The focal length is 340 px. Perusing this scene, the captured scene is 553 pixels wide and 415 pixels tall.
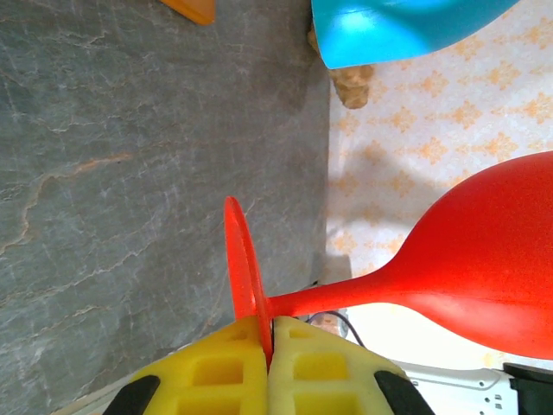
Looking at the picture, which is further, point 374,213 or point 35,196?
point 374,213

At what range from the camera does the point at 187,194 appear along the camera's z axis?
358 mm

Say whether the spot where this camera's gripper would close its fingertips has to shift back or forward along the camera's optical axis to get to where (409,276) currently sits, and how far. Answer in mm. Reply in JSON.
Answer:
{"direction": "forward", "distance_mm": 20}

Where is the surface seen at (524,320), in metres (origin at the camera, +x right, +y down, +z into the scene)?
(0.075, 0.033, 0.100)

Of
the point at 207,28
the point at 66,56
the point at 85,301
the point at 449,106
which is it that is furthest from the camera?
the point at 449,106

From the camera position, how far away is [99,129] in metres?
0.265

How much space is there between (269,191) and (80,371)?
1.110 feet

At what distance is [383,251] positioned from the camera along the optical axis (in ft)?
2.555

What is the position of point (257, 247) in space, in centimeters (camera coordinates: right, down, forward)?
(-2.2, 5.7, 49.6)

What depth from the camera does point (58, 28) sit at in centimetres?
23.4

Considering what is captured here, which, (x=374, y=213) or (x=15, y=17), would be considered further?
(x=374, y=213)

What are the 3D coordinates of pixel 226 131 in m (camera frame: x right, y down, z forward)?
(-0.056, -0.095, 0.420)

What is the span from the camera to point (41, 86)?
225 mm

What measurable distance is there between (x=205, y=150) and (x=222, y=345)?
0.329 metres

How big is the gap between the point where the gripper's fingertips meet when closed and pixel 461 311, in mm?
61

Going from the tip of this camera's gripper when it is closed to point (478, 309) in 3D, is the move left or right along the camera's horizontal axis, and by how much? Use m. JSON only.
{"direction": "right", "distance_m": 0.063}

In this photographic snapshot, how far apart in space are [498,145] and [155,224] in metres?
0.683

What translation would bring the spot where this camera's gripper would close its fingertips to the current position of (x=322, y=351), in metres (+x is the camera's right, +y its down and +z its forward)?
(0.009, -0.005, -0.023)

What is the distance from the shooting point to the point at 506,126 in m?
0.670

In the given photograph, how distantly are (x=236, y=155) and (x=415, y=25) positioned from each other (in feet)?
0.975

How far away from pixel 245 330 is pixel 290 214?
1.725ft

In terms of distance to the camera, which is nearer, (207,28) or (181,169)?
(181,169)

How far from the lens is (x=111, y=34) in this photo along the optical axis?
0.886 feet

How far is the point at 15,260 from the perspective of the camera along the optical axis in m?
0.215

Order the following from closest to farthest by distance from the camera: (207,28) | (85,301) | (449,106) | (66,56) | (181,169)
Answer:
(66,56) < (85,301) < (181,169) < (207,28) < (449,106)

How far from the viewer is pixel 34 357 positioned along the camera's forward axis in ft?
0.745

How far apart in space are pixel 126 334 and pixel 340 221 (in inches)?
23.99
